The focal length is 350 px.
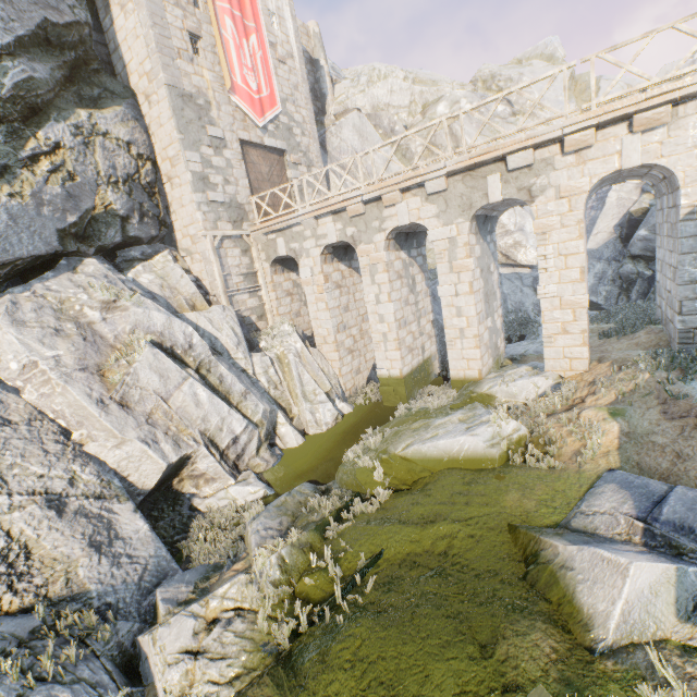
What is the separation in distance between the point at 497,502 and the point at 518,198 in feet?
26.8

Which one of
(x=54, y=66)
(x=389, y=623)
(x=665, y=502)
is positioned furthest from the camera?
(x=54, y=66)

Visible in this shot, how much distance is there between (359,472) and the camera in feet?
27.7

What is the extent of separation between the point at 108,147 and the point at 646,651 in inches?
703

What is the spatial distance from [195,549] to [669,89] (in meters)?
15.0

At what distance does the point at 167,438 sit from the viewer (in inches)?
376

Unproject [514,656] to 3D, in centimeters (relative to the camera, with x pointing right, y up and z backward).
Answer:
(184, -341, -386)

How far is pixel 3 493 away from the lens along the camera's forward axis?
7.07 m

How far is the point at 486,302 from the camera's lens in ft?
41.4

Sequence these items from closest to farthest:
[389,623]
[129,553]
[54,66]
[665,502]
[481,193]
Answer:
[389,623] → [665,502] → [129,553] → [481,193] → [54,66]

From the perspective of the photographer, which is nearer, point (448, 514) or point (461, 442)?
point (448, 514)

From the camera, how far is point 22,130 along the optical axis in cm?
998

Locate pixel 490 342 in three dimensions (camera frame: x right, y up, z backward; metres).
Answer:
(5.30, 0.22, -12.99)

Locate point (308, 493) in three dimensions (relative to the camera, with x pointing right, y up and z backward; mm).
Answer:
(-1067, -3901, -9352)

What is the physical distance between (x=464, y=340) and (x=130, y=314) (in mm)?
10676

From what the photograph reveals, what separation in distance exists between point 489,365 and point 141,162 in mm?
15374

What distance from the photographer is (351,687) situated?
4246mm

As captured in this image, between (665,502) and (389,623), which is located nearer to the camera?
(389,623)

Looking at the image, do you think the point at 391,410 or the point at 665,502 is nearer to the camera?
the point at 665,502

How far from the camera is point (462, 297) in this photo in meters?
11.6

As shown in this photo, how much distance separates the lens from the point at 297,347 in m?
14.9

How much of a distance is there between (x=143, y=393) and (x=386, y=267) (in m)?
8.80

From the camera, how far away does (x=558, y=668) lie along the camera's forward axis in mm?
3723
